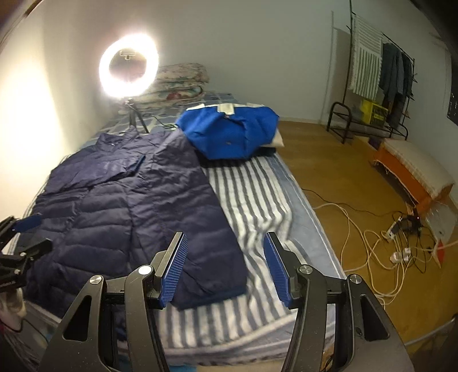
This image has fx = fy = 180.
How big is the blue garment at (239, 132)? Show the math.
Physical size ≈ 25.6 cm
Edges: (184, 133), (275, 132)
Size in the image = sqrt((275 - 184)^2 + (133 - 132)^2) = 91 px
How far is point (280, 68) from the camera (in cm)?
141.0
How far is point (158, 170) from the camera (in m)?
0.415
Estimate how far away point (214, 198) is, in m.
0.373
